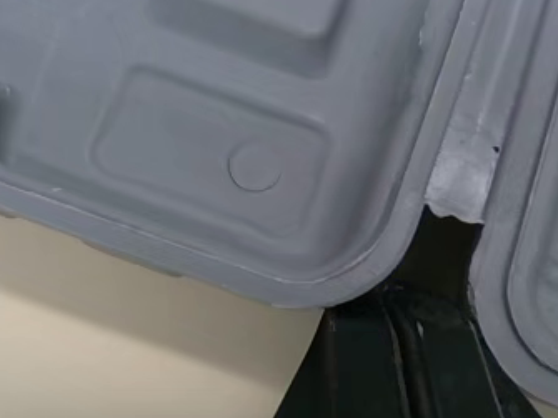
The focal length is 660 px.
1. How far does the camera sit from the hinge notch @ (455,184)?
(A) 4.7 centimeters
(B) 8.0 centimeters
(B) 8.0 centimeters
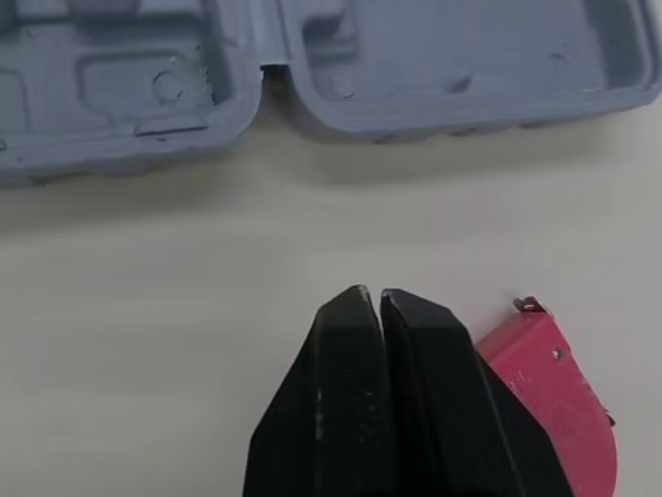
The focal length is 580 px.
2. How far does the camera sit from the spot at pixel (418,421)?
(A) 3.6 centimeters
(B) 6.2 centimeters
(B) 6.2 centimeters
